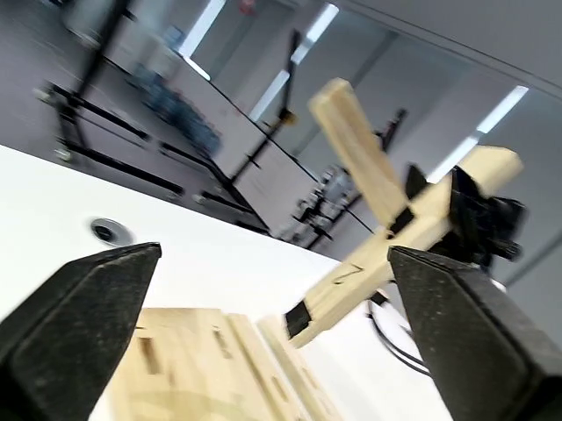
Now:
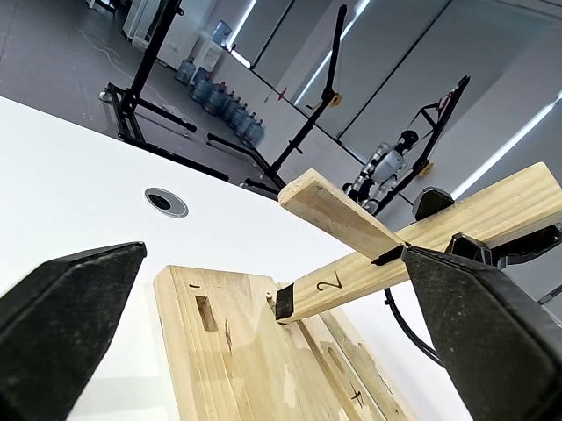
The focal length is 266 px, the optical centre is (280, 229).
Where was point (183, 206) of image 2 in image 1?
[130, 236]
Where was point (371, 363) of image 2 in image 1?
[313, 386]
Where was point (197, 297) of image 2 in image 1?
[140, 339]
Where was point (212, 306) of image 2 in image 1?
[156, 347]
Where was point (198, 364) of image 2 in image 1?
[139, 411]
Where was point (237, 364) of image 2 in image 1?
[180, 406]
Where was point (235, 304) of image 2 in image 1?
[181, 342]
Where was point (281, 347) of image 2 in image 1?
[225, 383]
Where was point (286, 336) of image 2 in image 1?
[232, 370]
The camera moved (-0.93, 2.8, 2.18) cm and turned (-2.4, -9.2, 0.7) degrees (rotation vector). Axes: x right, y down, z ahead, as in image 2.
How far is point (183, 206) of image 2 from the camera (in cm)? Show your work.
Same point in image 1: (130, 236)
Lens distortion: small
With the camera's turn undone = (130, 236) rotated by (2.4, 9.2, -0.7) degrees = (182, 226)
Shift in y = 226 - 206 = 20 px
Pixels from centre = 226 - 229 = -3 px
Depth = (focal length * move down - pixels from centre * move ahead) / shift = (266 * 2.8 - (-3) * 2.18) / 20 = (744.8 - (-6.54)) / 20 = 751.34 / 20 = 37.6 cm
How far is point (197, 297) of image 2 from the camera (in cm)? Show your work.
Same point in image 1: (140, 339)
Lens distortion: small
With the camera's turn undone = (140, 339) rotated by (2.4, 9.2, -0.7) degrees = (194, 321)
Shift in y = 321 - 297 = 24 px
Pixels from centre = 321 - 229 = 92 px
Depth = (focal length * move down - pixels from centre * move ahead) / shift = (266 * 2.8 - 92 * 2.18) / 24 = (744.8 - 200.56) / 24 = 544.24 / 24 = 22.7 cm
